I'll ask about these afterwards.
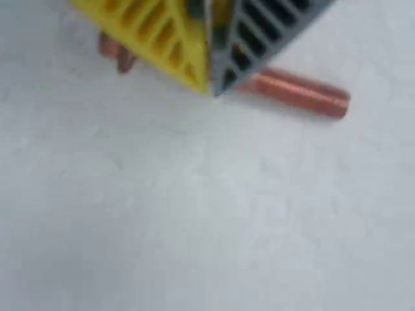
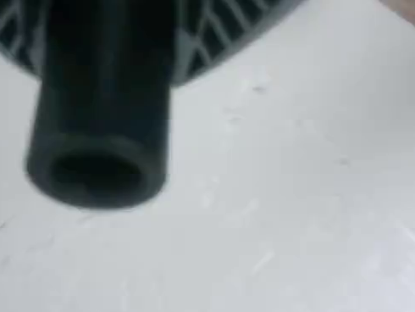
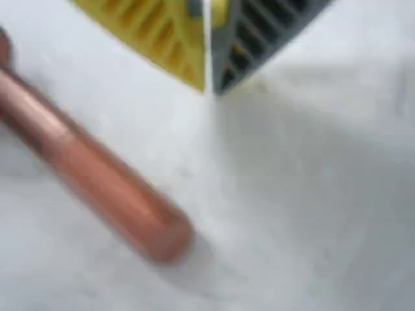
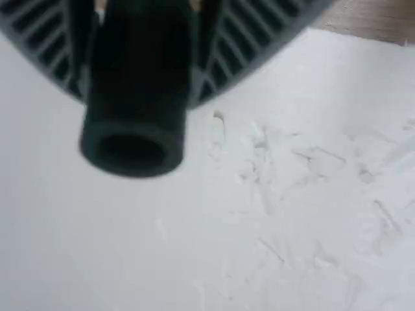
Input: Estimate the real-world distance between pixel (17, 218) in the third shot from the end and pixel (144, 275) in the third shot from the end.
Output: about 93 mm
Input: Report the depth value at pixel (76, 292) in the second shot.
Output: about 267 mm
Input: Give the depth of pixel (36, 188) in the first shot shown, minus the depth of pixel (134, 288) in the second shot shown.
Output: -102 mm
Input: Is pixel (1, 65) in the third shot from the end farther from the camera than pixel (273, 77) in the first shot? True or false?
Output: true
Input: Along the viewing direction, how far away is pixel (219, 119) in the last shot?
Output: about 213 mm
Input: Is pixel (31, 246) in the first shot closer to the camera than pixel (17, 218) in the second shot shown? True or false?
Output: true
